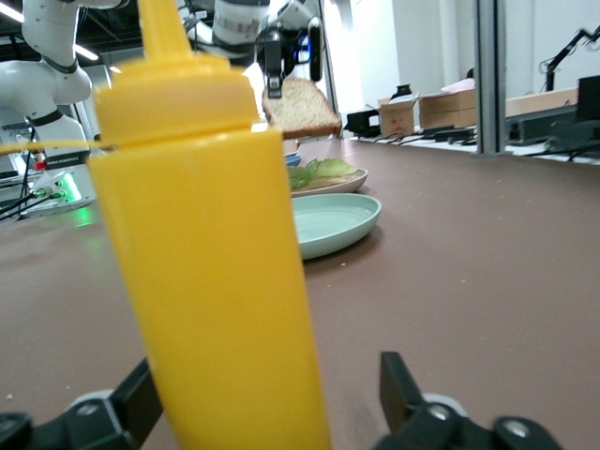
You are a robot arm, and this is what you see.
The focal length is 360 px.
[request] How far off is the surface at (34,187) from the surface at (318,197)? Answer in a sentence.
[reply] The surface at (34,187) lies at a distance from the surface at (318,197) of about 92.9 cm.
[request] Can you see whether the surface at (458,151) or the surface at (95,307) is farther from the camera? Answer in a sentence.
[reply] Checking the surface at (458,151) against the surface at (95,307), the farther from the camera turns out to be the surface at (458,151).
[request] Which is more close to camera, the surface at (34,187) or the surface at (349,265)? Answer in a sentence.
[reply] From the camera's viewpoint, the closer of the surface at (34,187) and the surface at (349,265) is the surface at (349,265).
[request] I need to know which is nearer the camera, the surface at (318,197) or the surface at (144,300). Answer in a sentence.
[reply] For the surface at (318,197) versus the surface at (144,300), closer to the camera is the surface at (144,300).
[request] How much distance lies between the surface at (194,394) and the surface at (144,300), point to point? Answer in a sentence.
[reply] The distance of the surface at (194,394) from the surface at (144,300) is about 2.7 cm.
